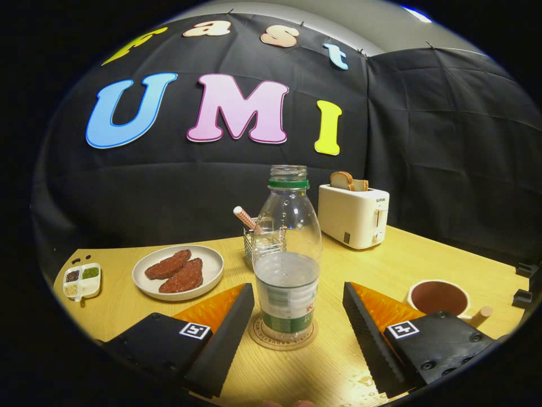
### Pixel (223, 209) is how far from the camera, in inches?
22.2 in.

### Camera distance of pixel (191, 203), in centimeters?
51.3 cm.

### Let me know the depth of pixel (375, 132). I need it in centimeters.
90.2 cm.

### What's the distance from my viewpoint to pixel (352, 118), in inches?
32.6 in.

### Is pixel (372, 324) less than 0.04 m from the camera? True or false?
False.

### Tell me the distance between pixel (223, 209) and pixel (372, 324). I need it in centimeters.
53.8 cm.

